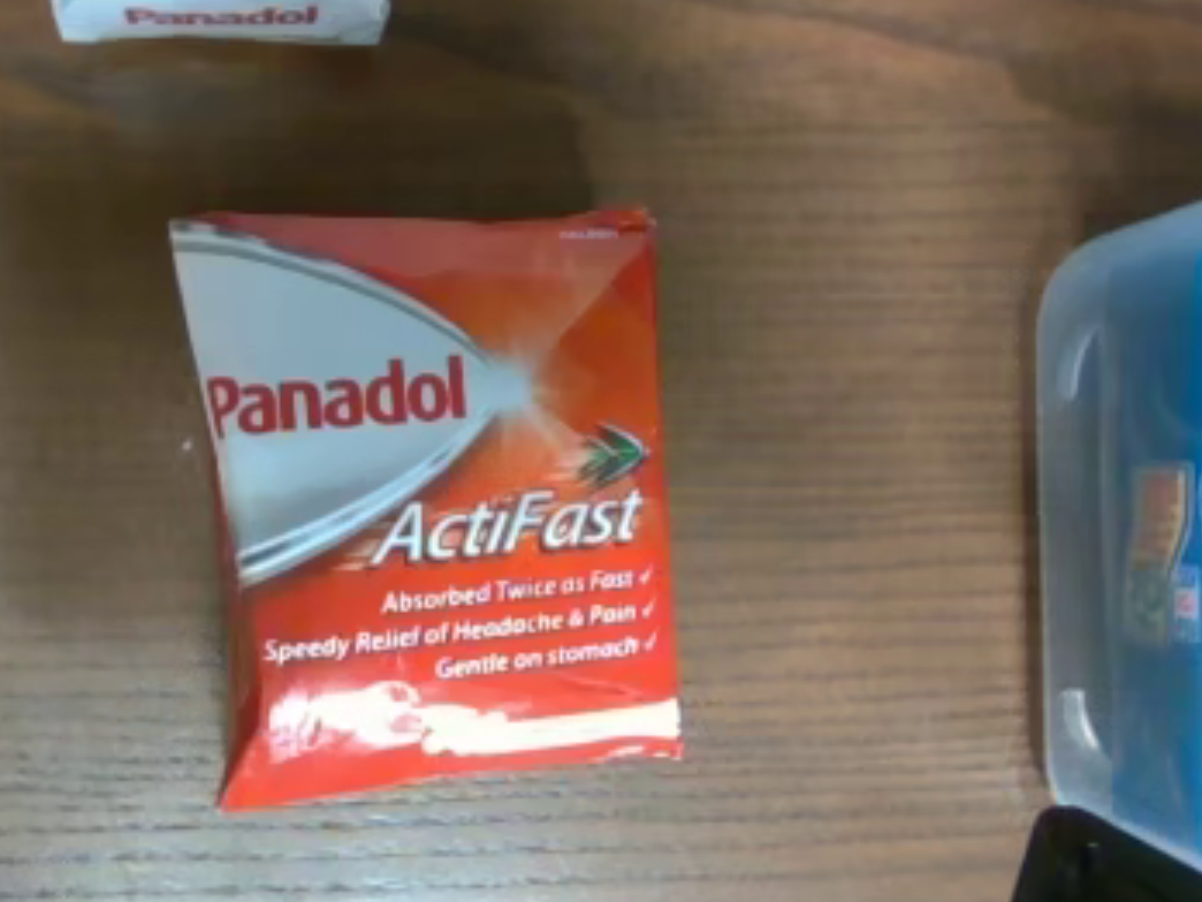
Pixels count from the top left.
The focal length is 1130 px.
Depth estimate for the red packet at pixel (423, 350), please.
Close to 155 mm.
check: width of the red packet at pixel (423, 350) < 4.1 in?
Yes.
